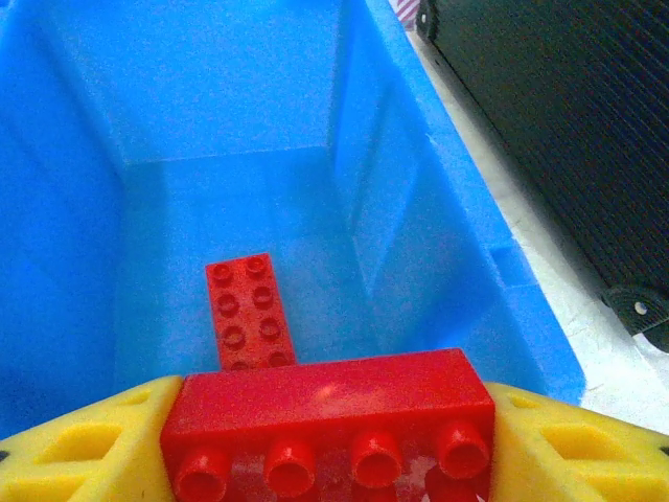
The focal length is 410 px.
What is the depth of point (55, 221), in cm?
15.6
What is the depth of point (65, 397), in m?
0.143
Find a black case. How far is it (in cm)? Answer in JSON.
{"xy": [566, 75], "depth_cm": 21.4}
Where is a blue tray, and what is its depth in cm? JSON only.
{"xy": [180, 136], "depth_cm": 23.9}
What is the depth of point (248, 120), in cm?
23.9
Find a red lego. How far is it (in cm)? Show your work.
Location: (379, 429)
Edge pixels: (165, 425), (492, 425)
Span in the image = 492 - 165 = 327 px
Actual span ~ 6.1 cm
Depth = focal length * actual span / span in the image = 410 * 6.1 / 327 = 7.6 cm
